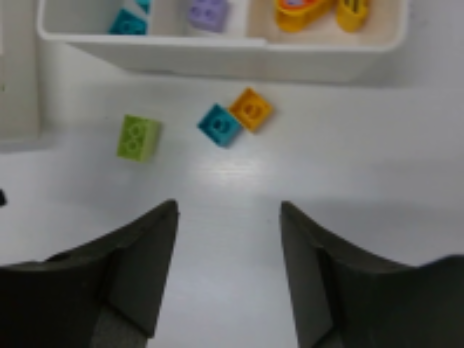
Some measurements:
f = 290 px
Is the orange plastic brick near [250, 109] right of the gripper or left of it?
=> In this image, the orange plastic brick near [250, 109] sits on the gripper's right.
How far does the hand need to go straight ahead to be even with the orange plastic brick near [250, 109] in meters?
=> Only counting the approach direction, the orange plastic brick near [250, 109] is forward of the fingertip plane by 0.148 meters.
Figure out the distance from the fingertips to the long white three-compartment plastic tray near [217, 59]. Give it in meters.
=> The straight-line distance between the gripper tips and the long white three-compartment plastic tray near [217, 59] is 0.152 meters.
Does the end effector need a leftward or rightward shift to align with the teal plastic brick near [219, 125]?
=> In the photo, the teal plastic brick near [219, 125] is found to the left of the gripper.
